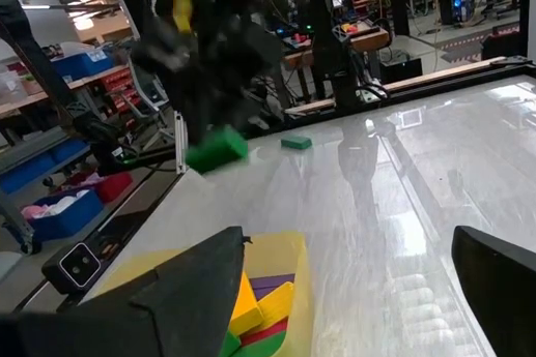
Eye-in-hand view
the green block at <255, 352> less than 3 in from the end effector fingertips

No.

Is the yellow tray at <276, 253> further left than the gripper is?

Yes.

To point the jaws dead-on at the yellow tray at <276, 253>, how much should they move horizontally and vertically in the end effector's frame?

1.7 in left / 4.2 in down.

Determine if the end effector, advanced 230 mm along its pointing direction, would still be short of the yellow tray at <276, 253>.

No.

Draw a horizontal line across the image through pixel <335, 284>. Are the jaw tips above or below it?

Above.

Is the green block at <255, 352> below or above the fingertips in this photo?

Below.

